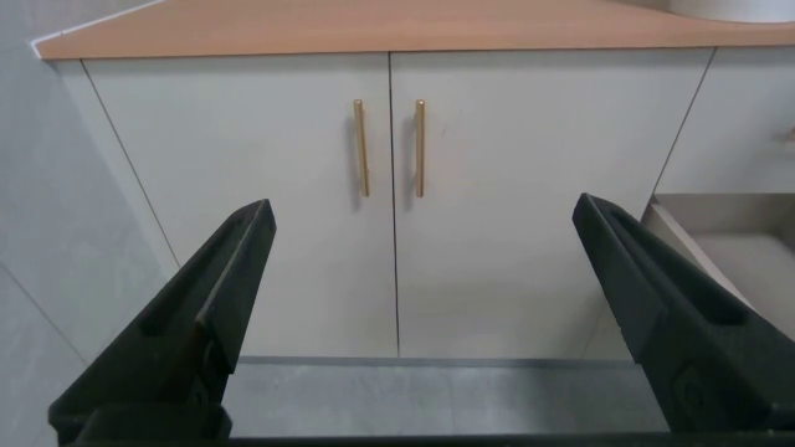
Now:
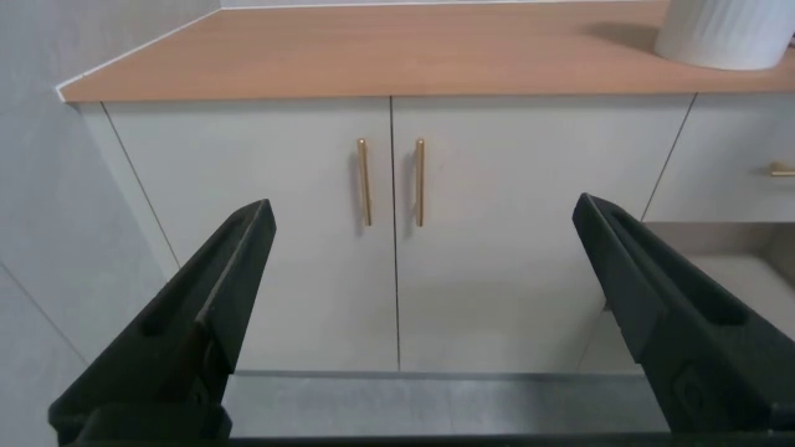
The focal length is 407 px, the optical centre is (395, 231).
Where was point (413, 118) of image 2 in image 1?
[412, 77]
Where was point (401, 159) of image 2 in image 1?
[401, 124]
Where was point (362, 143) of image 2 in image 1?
[358, 105]
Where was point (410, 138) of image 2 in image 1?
[410, 100]
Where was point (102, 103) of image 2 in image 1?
[82, 61]
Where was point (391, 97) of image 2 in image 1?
[390, 53]
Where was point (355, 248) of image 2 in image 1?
[353, 223]
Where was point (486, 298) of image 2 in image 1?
[489, 277]
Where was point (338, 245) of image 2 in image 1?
[334, 219]
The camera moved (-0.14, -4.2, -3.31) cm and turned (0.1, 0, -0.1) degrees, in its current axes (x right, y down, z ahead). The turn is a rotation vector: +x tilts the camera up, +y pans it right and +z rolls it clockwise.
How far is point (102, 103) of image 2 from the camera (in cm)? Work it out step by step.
Match in image 1: (82, 61)
Lens distortion: small
With the camera's turn undone = (82, 61) rotated by (-0.1, 0, 0.1) degrees = (83, 61)
Parallax in y = 61 - 103 = -42 px
Pixels from centre = 61 - 231 = -170 px
Depth = (focal length * move down - pixels from centre * move ahead) / parallax = (407 * (-4.2) - (-170) * (-3.31)) / (-42) = (-1709.4 - 562.7) / (-42) = -2272.1 / (-42) = 54.1 cm
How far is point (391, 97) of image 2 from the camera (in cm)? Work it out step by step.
Match in image 1: (390, 53)
Lens distortion: small
With the camera's turn undone = (390, 53) rotated by (-0.1, 0, 0.1) degrees = (390, 54)
Parallax in y = 54 - 97 = -43 px
Pixels from centre = 54 - 231 = -177 px
Depth = (focal length * move down - pixels from centre * move ahead) / parallax = (407 * (-4.2) - (-177) * (-3.31)) / (-43) = (-1709.4 - 585.87) / (-43) = -2295.27 / (-43) = 53.4 cm
